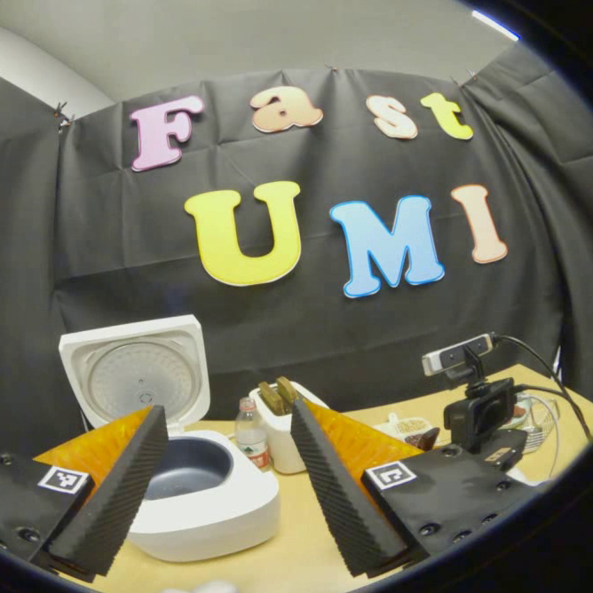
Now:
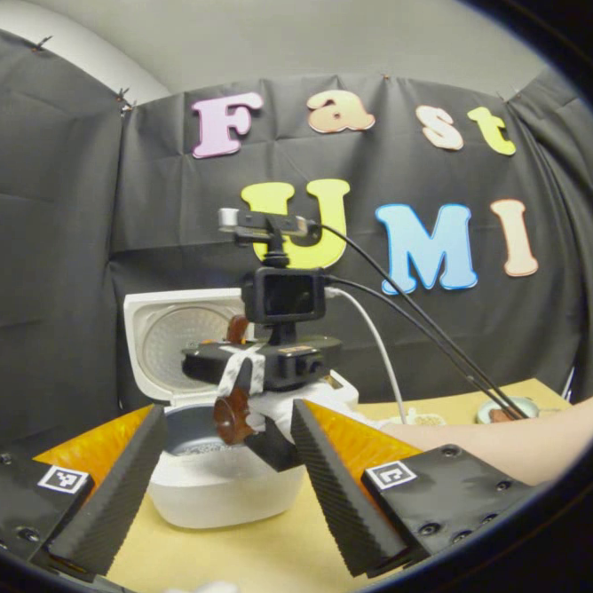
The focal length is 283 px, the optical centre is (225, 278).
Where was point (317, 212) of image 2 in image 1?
[267, 218]
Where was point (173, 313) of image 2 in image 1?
[114, 351]
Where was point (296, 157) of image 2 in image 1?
[241, 161]
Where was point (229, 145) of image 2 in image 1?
[169, 154]
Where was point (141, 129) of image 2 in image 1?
[79, 145]
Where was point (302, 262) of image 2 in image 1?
[255, 273]
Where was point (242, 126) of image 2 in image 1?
[182, 133]
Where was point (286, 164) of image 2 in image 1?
[230, 170]
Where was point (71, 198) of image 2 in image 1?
[8, 226]
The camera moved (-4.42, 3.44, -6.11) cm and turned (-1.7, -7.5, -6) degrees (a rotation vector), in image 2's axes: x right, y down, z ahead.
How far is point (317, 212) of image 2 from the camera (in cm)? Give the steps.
Match in image 1: (267, 218)
Lens distortion: too large to triangulate
Depth: about 88.2 cm
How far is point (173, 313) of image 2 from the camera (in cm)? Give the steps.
Match in image 1: (114, 351)
Lens distortion: too large to triangulate
Depth: about 53.3 cm
